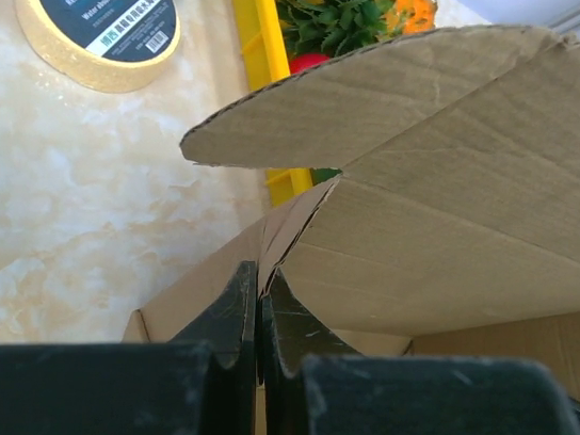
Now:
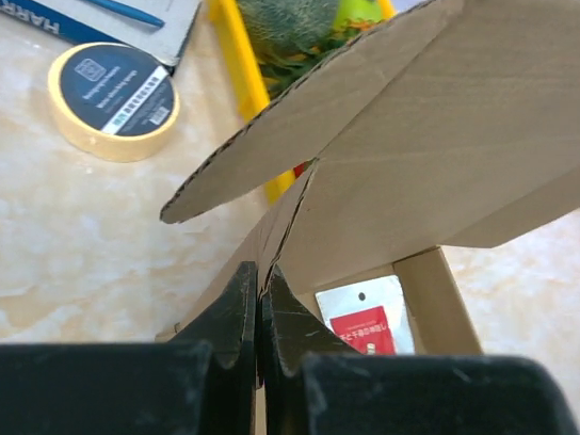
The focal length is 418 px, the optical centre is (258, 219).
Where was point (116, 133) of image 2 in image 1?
[104, 55]
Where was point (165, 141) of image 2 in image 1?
[158, 74]
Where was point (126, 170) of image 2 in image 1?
[108, 101]
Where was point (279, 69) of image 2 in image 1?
[297, 12]
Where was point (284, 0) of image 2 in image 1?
out of view
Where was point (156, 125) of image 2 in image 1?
[152, 52]
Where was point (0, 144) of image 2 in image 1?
out of view
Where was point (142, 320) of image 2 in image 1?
[117, 282]
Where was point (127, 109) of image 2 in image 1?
[118, 26]
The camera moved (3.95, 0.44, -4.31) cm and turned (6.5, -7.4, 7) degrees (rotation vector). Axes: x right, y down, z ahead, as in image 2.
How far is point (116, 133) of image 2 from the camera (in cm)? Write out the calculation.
Same point in image 1: (104, 55)
Lens distortion: small
With the camera's turn undone = (104, 55) rotated by (-6.5, 7.4, -7) degrees = (152, 128)
Disparity in x = 152 - 116 = 36 px
Pixels from centre = 152 - 258 = -106 px
Depth = (focal length * move right - pixels from centre * move ahead) / disparity = (418 * 3.95 - (-106) * (-4.31)) / 36 = (1651.1 - 456.86) / 36 = 1194.24 / 36 = 33.2 cm
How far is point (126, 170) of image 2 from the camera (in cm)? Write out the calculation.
Same point in image 1: (108, 101)
Lens distortion: small
With the camera's turn undone = (108, 101) rotated by (-6.5, 7.4, -7) degrees = (160, 169)
Disparity in x = 160 - 126 = 34 px
Pixels from centre = 160 - 258 = -98 px
Depth = (focal length * move right - pixels from centre * move ahead) / disparity = (418 * 3.95 - (-98) * (-4.31)) / 34 = (1651.1 - 422.38) / 34 = 1228.72 / 34 = 36.1 cm
